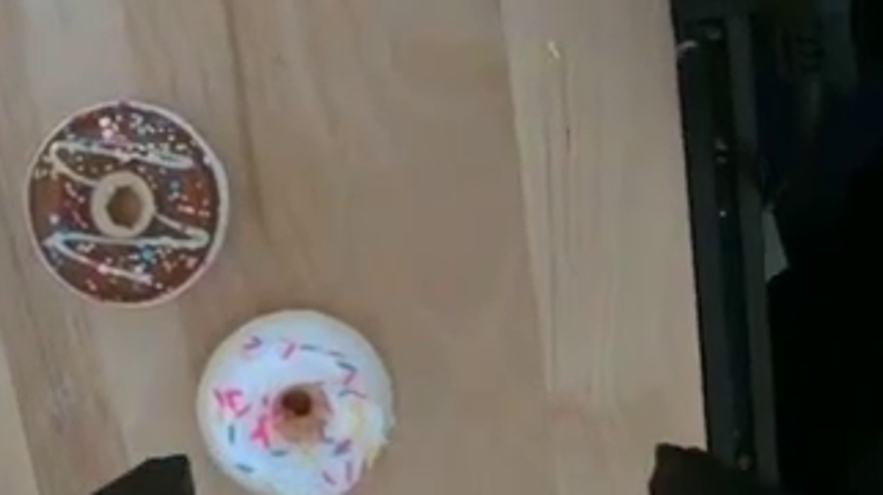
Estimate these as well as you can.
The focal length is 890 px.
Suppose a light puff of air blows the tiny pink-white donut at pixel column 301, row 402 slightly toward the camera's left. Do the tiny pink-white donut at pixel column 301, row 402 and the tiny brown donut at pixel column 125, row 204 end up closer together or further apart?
closer together

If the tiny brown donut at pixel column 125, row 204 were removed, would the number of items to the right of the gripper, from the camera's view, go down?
no

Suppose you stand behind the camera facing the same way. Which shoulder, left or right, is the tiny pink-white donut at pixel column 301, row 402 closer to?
left

